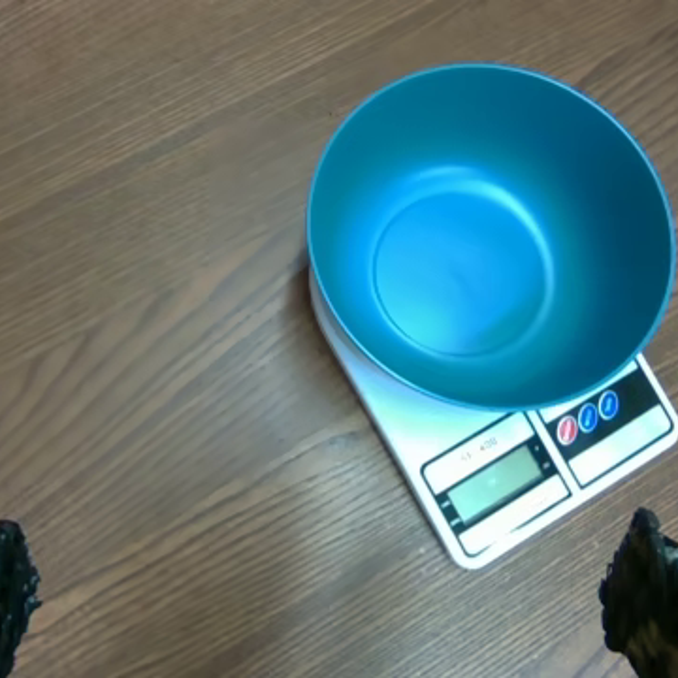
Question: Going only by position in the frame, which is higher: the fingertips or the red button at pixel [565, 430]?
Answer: the red button at pixel [565, 430]

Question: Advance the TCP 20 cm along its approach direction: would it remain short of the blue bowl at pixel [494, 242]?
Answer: yes

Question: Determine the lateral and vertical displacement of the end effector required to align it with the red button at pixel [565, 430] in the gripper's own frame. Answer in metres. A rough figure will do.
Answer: right: 0.13 m and down: 0.12 m

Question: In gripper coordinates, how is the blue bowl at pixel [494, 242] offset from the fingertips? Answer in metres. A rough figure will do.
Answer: right: 0.09 m, down: 0.03 m and forward: 0.26 m

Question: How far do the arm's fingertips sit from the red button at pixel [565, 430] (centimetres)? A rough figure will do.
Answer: approx. 27 cm

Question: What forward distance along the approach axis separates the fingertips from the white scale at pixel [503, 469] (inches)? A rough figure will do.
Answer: approx. 8 in

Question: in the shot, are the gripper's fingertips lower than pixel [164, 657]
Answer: no

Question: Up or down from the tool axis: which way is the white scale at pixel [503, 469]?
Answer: down

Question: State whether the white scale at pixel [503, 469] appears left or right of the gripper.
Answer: right

